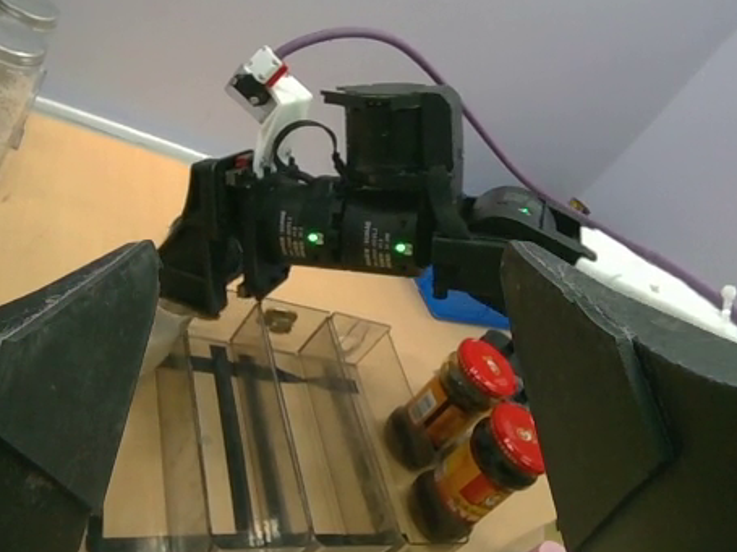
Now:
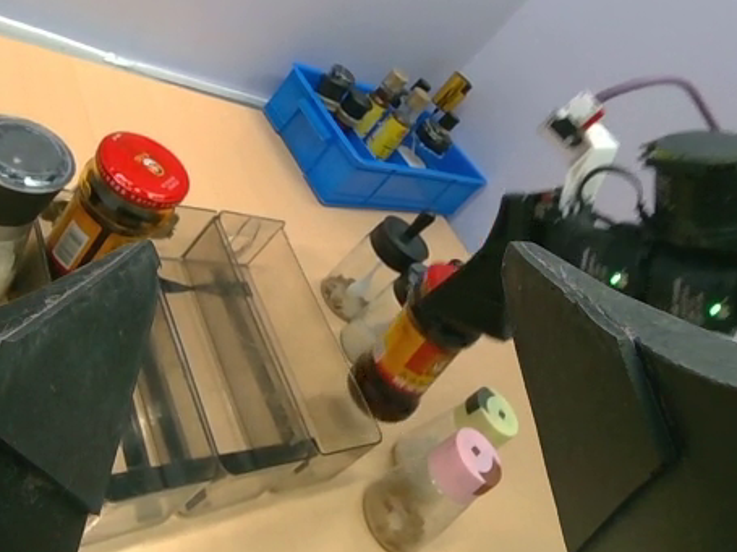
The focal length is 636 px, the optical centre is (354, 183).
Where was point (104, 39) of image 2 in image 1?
hidden
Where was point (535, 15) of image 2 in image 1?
[649, 144]
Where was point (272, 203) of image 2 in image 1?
[384, 311]
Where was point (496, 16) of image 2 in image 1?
[609, 145]
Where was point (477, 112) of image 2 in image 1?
hidden
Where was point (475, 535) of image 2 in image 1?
out of view
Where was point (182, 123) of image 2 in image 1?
hidden
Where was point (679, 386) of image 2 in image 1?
on the gripper
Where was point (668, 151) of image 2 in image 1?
moved
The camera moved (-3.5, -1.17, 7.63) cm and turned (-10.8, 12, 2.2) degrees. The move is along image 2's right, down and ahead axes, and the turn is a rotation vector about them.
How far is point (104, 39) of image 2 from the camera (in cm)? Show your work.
Same point in image 1: hidden, so can't triangulate
Depth ≈ 74.6 cm
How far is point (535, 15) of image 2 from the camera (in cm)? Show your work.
Same point in image 1: (649, 144)
Lens distortion: small
With the camera's turn undone = (649, 144) rotated by (10.8, -12, -2.2) degrees = (502, 19)
Parallax in x = 502 - 535 = -33 px
Pixels from centre = 502 - 354 = 148 px
Depth = (focal length × move right - pixels from centre × move ahead) / parallax = (636 × (-3.5) - 148 × 7.63) / (-33) = (-2226 - 1129.24) / (-33) = -3355.24 / (-33) = 101.7 cm
